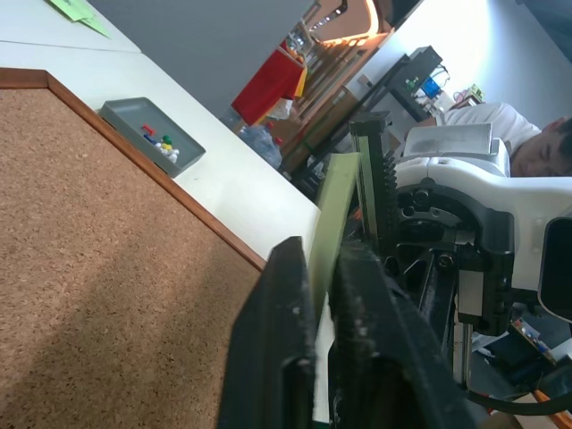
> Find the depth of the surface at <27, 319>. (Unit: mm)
138 mm
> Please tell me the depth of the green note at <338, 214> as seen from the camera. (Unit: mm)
87 mm
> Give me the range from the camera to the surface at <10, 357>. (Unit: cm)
12 cm
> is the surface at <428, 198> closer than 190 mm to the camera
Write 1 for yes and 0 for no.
1
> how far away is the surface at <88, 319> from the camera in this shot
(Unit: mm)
156 mm
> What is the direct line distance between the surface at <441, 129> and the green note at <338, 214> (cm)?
12 cm
